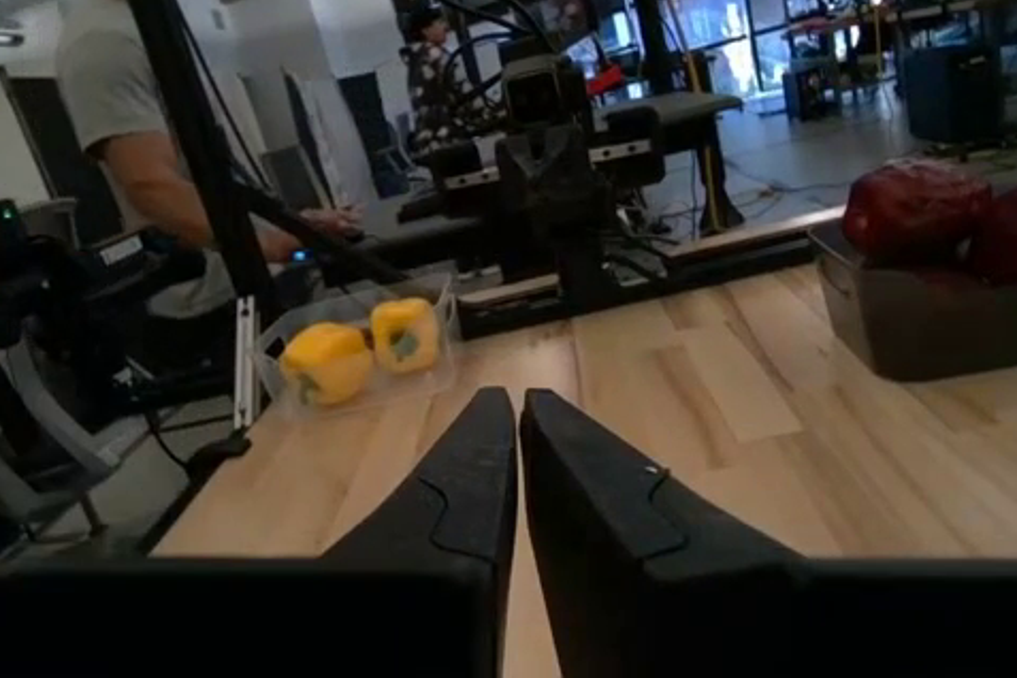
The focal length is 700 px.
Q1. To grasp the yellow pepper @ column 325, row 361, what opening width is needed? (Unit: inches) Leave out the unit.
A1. 2.9

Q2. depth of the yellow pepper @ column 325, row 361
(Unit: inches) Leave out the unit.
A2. 25.7

